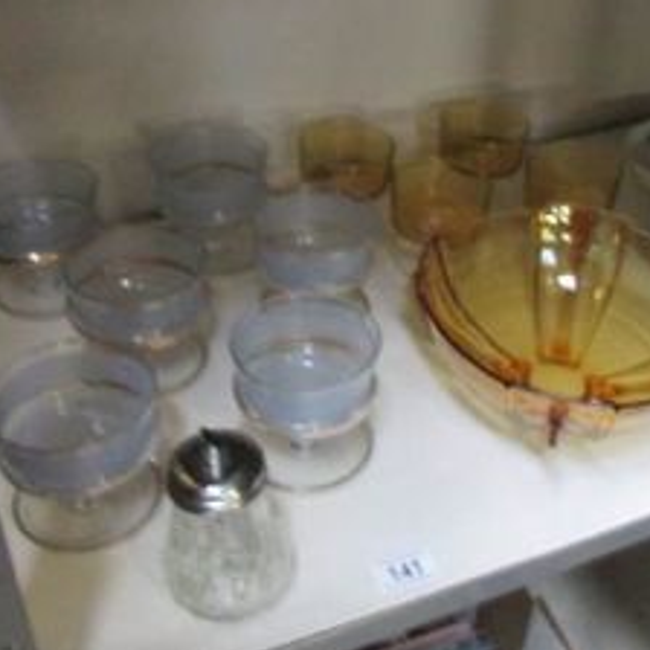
Operator: how far away is the ribbed amber glass bowl at 573,317 from the camera in this shot
(in centimeters) Leave out the unit.
Robot: 86.8
Operator: Can you tell me whether the spot at pixel 172,187 or the glass jar is closer to the camera?
Robot: glass jar
Operator: Does the camera see the gold rimmed drinking glass at 483,134 from a shorter distance than the glass tumbler at 76,442?
Robot: No.
Operator: the depth at the spot at pixel 419,602, in centimeters? Leave out the unit.
Robot: 67.4
Operator: How distant is the glass jar at 224,529 from the ribbed amber glass bowl at 573,317, in centimeters? Leave out the unit.
Robot: 31.0
Operator: Give me the depth of the spot at pixel 526,288. (in centimeters) Leave out the unit.
Robot: 88.2
Operator: How far from the camera would you say the spot at pixel 602,335 is, in centimeters? Leave out the unit.
Robot: 85.9
Operator: How far is the gold rimmed drinking glass at 483,134 to the glass tumbler at 76,442, in centimeters? Leave out the unit.
Robot: 40.6
